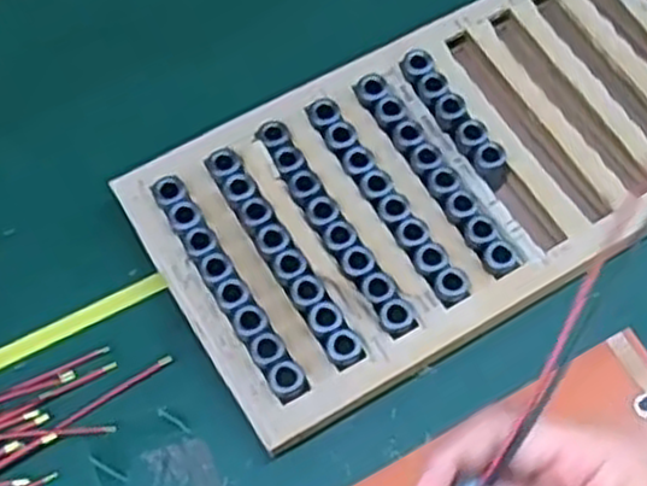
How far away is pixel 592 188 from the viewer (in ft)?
1.579

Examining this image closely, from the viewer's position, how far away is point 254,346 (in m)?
0.441

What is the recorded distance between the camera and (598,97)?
0.502 meters

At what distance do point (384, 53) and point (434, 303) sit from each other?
15.7 centimetres

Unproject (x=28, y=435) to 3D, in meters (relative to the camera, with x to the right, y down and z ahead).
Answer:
(-0.143, 0.095, 0.450)

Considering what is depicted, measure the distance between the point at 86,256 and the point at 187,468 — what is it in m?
0.134

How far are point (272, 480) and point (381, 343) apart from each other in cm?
8.7

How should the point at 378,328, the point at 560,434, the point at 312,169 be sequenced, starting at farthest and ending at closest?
the point at 312,169, the point at 378,328, the point at 560,434

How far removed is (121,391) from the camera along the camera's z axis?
464 millimetres

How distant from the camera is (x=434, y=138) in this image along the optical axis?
498mm

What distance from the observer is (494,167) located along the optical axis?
47.9cm

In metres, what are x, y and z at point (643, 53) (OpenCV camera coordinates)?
(0.190, -0.112, 0.516)

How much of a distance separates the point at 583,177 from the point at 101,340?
0.897 ft

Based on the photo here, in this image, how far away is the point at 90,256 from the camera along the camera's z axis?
0.504 m

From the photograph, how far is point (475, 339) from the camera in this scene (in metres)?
0.453

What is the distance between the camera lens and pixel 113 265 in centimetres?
50.3

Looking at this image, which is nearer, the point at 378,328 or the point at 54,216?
the point at 378,328

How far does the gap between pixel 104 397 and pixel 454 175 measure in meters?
0.214

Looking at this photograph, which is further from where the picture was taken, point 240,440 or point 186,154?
point 186,154

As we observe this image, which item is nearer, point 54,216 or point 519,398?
point 519,398

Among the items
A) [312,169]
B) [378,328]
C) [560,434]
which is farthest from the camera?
[312,169]

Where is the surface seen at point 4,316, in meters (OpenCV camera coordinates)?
(-0.164, 0.039, 0.487)

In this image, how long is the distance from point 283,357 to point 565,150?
0.197m
